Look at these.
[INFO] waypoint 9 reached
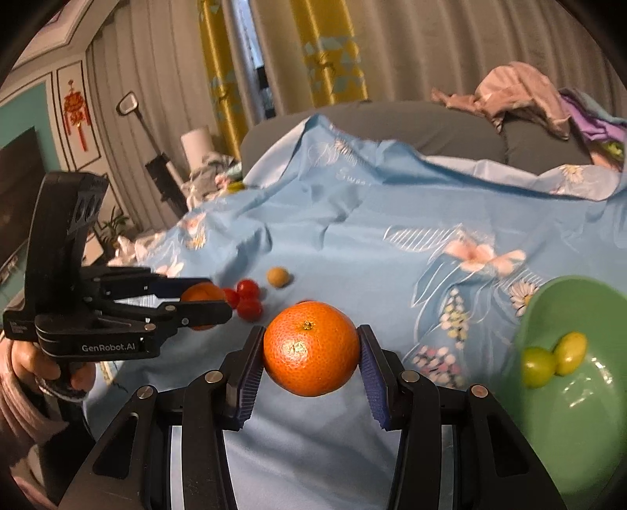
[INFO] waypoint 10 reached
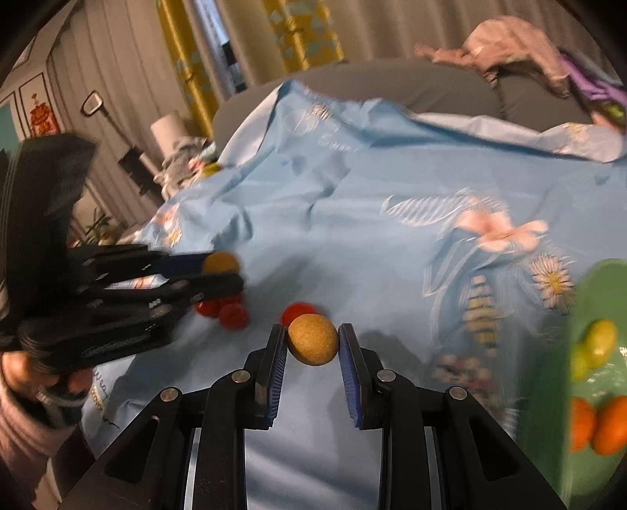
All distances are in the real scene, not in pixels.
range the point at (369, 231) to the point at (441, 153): 10.7 inches.
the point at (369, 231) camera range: 9.9 inches.
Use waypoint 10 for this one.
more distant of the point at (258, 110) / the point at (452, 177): The point at (258, 110).
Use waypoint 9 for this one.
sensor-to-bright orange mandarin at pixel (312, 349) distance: 3.6 inches.
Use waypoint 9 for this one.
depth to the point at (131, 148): 53.1 inches.
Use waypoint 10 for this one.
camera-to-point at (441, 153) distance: 14.3 inches.
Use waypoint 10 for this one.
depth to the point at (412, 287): 7.7 inches.
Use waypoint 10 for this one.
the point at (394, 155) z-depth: 15.4 inches.
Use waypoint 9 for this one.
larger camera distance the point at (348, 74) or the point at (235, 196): The point at (348, 74).
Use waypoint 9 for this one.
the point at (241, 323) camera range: 10.1 inches.
